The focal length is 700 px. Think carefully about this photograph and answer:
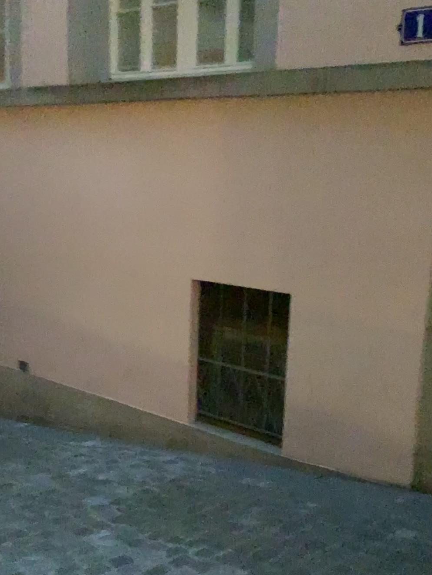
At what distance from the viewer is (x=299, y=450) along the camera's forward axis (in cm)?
388

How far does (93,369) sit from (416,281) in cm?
252

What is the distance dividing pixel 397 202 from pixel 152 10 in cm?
231

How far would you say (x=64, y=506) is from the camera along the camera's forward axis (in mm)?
3557

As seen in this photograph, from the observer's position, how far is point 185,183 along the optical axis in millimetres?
4276

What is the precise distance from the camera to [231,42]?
421 cm

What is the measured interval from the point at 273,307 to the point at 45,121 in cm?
231

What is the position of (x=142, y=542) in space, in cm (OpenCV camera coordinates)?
(-33, 113, 306)

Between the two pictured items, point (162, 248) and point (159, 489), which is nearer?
point (159, 489)

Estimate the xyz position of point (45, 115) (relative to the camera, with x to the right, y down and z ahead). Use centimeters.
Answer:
(-121, -122, 508)

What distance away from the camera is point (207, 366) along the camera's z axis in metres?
4.45

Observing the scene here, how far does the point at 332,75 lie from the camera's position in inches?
140

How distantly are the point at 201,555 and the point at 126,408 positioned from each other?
78.5 inches

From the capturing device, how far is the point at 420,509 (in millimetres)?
3169

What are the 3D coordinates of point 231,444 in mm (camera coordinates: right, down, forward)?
(93, 979, 4299)

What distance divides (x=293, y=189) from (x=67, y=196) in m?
1.91

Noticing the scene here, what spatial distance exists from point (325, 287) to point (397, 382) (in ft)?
2.05

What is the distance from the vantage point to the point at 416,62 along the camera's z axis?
3.25 meters

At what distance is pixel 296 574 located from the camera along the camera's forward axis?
2649mm
